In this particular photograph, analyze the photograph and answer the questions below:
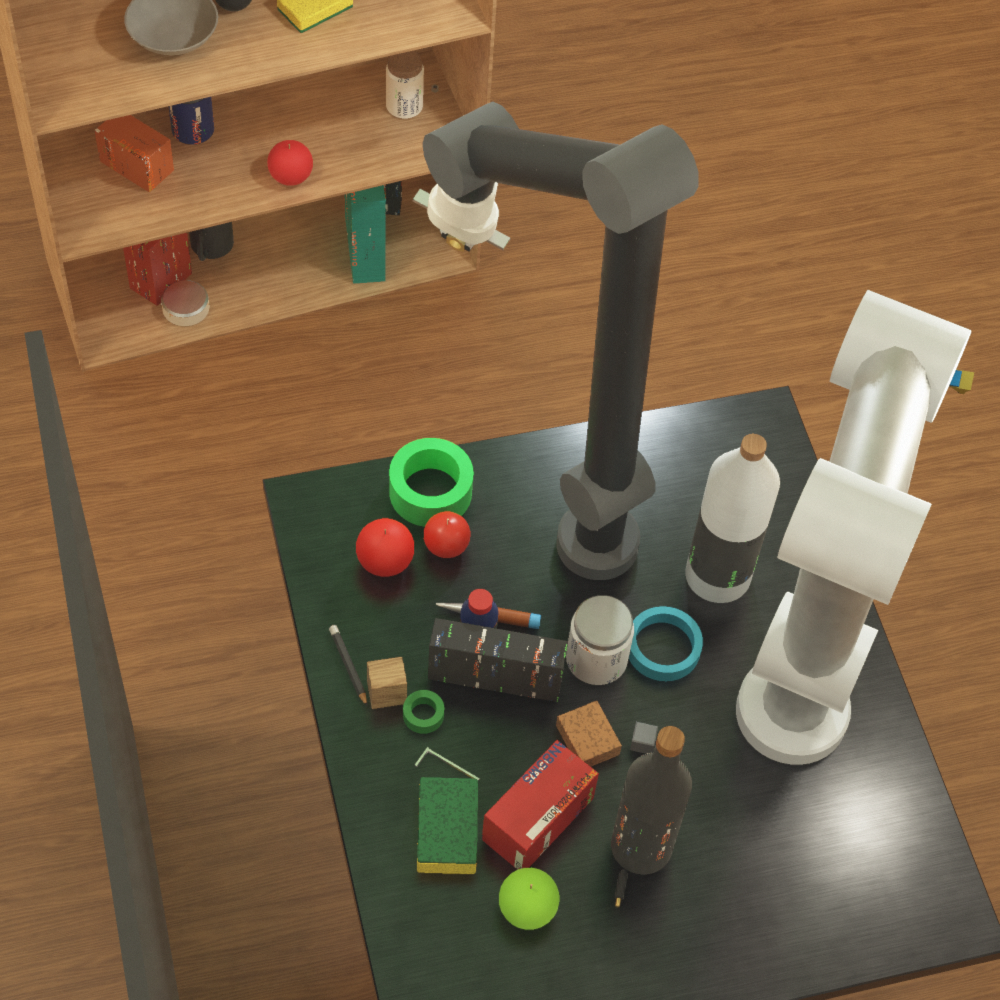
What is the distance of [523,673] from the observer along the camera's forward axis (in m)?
2.562

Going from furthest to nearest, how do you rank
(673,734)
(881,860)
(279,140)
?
(279,140)
(881,860)
(673,734)

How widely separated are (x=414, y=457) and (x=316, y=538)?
0.563ft

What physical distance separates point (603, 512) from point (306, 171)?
116.7 centimetres

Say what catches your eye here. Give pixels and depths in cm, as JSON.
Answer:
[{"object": "bottle", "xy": [732, 522], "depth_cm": 253.5}]

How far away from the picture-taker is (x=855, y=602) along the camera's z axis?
2.127 meters

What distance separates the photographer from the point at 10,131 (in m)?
3.960

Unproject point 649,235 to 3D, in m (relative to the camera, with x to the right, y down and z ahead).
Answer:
(0.159, -0.282, 2.182)

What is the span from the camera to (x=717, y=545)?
8.496 ft

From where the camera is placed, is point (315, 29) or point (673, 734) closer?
point (673, 734)

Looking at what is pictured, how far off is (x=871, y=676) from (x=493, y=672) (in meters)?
0.497

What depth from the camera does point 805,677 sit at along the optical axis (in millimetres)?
2431

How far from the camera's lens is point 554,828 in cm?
247.0

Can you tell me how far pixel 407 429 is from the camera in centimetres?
363.3

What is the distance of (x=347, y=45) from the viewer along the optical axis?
327.4cm

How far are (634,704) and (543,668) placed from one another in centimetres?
14.8

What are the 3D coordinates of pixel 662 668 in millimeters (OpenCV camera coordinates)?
(208, 216, 2618)

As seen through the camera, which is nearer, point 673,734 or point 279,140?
point 673,734
